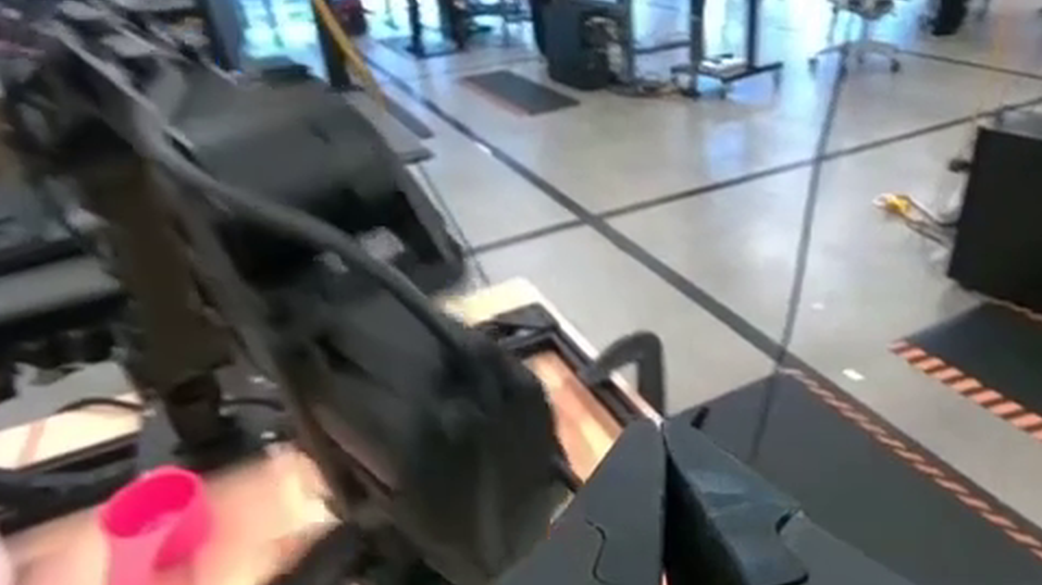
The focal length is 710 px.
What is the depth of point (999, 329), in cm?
222.8
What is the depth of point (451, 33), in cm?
587.4
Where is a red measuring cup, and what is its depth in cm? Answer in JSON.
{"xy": [155, 514], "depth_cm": 59.6}
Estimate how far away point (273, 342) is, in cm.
23.2
